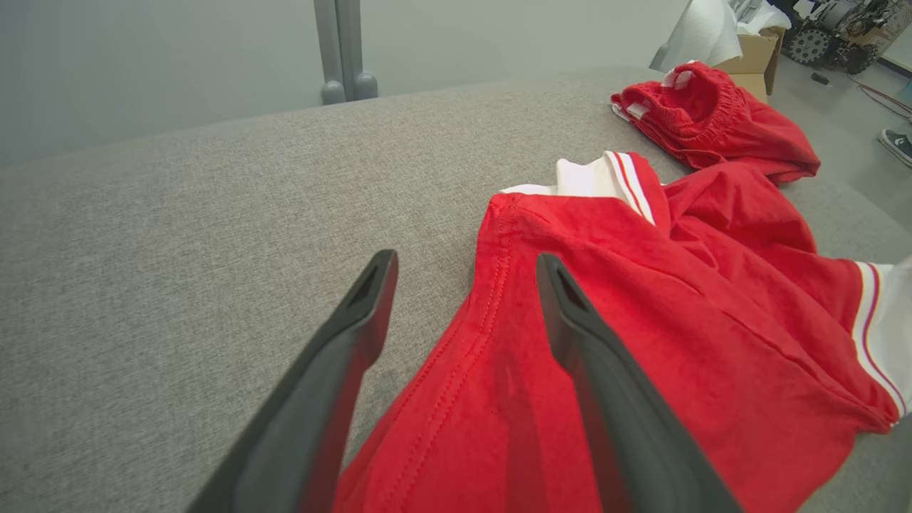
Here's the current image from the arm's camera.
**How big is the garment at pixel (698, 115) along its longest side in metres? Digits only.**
0.141

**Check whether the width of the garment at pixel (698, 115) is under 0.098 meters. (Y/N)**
Y.

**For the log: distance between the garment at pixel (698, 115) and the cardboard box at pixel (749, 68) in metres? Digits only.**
1.095

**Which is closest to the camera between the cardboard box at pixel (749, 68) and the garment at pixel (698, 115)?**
garment

